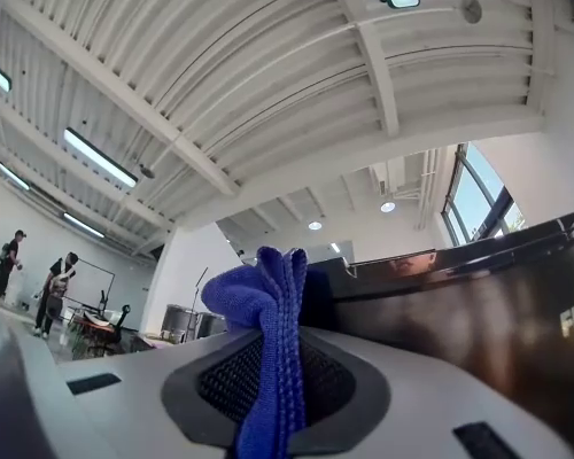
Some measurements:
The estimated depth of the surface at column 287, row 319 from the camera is 0.09 meters.
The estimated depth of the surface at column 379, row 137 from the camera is 1.47 meters.
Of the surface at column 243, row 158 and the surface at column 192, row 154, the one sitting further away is the surface at column 243, row 158.
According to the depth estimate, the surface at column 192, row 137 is 1.66 meters from the camera.
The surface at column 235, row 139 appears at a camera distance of 1.71 meters.
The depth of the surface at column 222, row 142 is 1.72 meters.
